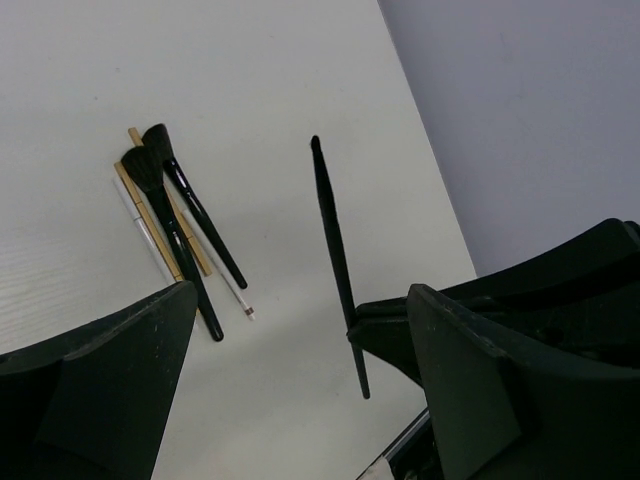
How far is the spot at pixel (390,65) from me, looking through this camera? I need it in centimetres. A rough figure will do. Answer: 65
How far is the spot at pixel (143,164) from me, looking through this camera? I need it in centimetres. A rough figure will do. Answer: 34
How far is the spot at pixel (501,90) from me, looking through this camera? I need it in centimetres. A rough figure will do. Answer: 62
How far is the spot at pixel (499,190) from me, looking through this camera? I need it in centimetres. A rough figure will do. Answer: 67
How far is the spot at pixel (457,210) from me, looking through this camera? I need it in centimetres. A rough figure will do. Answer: 73
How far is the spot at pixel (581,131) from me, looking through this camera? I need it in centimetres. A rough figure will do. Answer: 56
